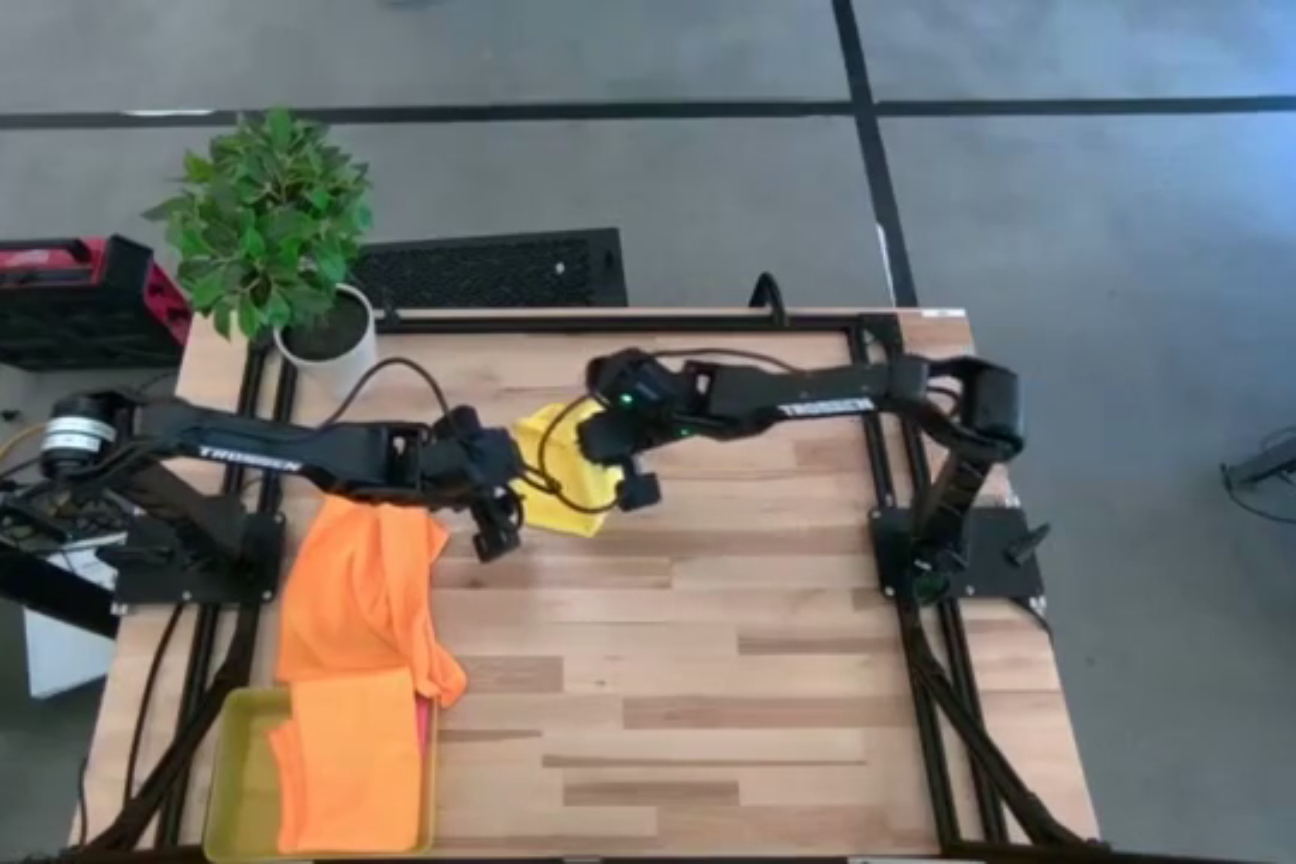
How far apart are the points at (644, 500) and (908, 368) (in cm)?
35.2
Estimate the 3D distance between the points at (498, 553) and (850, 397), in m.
0.41
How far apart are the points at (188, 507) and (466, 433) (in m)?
0.33
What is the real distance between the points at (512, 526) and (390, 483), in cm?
16.7
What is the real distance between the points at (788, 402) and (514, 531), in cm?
33.3
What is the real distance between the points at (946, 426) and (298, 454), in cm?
59.6
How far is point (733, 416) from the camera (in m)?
0.79
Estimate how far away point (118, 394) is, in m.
0.70
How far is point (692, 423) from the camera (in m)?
0.82
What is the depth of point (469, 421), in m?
0.91
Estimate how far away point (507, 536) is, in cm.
86.2
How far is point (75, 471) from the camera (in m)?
0.66
